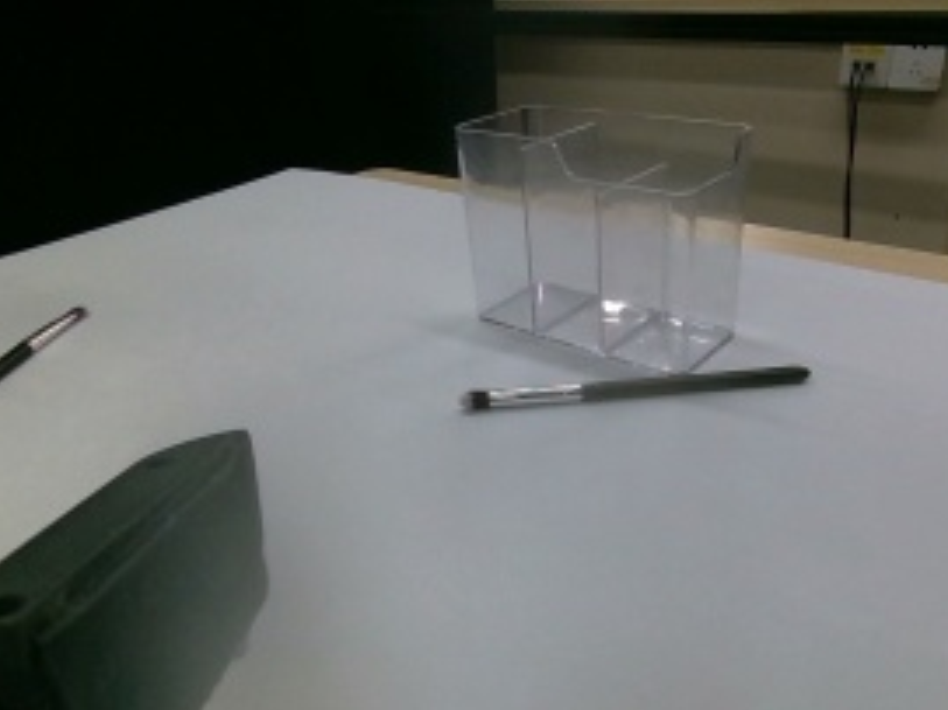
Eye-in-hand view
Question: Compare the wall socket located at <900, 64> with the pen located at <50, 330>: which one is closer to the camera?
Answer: The pen

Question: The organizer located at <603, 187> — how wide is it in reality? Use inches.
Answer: ~5.2 inches

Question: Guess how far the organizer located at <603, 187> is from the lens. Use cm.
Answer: ~31.9 centimeters

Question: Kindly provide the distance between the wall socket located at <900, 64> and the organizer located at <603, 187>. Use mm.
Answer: ~1253 millimeters

